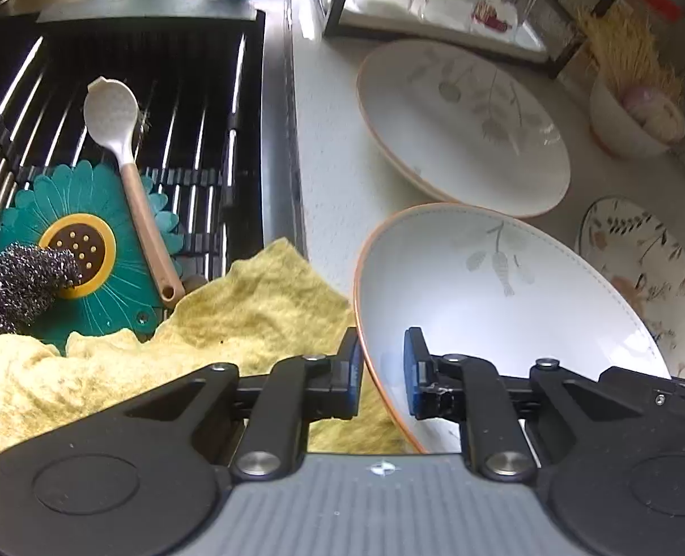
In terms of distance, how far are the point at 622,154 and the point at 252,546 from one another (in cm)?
48.9

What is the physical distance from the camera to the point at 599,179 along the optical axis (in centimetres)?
36.8

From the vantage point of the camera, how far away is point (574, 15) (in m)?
0.396

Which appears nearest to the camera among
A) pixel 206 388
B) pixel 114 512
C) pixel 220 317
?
pixel 114 512

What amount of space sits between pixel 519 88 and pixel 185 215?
313 mm

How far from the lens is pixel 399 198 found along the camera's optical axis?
0.286 metres

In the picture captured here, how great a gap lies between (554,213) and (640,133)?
0.145 m

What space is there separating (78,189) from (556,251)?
0.362 m

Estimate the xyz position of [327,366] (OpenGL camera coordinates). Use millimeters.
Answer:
(-4, -23, -110)

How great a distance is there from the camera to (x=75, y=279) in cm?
25.5

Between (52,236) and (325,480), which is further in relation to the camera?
(52,236)

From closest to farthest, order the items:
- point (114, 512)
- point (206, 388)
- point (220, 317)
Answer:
1. point (114, 512)
2. point (206, 388)
3. point (220, 317)

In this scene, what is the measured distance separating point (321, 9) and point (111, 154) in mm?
243

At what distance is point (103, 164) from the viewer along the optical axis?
1.051ft

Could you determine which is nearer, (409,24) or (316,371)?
(316,371)

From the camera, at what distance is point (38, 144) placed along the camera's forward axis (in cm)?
31.5

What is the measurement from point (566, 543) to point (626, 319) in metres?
0.210

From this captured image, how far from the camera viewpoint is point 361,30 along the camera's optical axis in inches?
13.69

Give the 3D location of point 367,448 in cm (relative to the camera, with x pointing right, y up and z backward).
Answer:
(1.1, -8.8, -20.7)

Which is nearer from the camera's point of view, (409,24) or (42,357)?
(42,357)

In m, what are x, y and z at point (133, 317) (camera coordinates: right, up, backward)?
(-0.151, -0.031, -0.280)

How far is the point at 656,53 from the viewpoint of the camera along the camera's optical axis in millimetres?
338

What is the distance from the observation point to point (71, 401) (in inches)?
6.54
